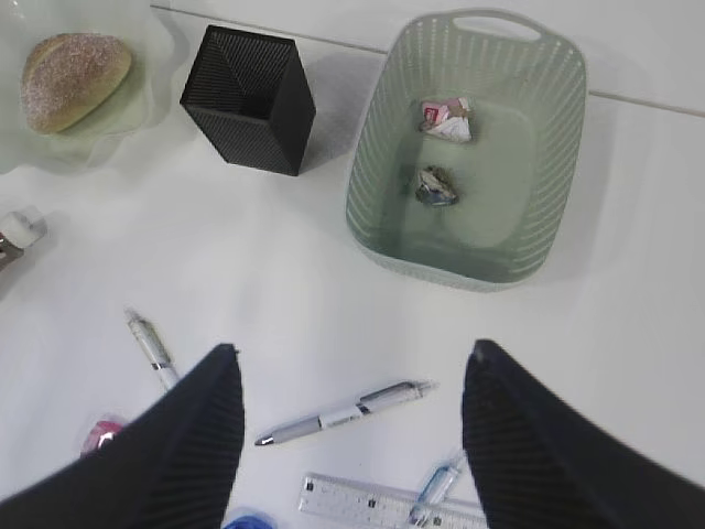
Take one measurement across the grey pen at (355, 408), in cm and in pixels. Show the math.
Actual size ≈ 14.9 cm
Edges: (255, 443), (431, 382)
Size in pixels = sqrt((431 - 255)^2 + (443 - 382)^2) = 186 px
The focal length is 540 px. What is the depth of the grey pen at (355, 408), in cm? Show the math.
Distance = focal length * actual size / size in pixels = 540 * 14.9 / 186 = 43.3 cm
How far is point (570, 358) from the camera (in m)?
0.435
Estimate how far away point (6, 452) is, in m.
0.459
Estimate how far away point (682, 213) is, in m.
0.459
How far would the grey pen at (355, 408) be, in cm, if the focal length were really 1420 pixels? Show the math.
Distance = focal length * actual size / size in pixels = 1420 * 14.9 / 186 = 113.8 cm
